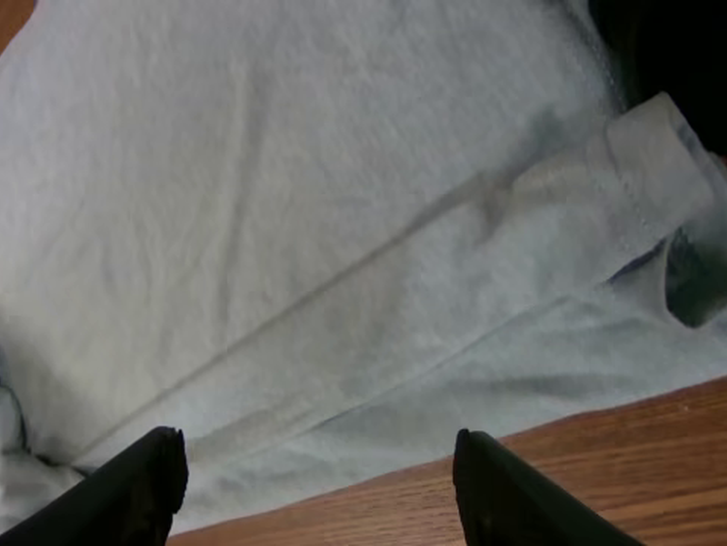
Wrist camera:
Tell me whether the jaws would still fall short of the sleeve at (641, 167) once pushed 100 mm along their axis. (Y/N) N
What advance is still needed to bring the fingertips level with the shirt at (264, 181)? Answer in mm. 156 mm or so.
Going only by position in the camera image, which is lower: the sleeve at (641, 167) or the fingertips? In the camera image, the fingertips appear lower than the sleeve at (641, 167).
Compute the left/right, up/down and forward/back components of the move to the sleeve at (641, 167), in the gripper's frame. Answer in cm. It's 8.1 cm right, 4.4 cm up and 5.2 cm forward.
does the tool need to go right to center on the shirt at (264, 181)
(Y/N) N
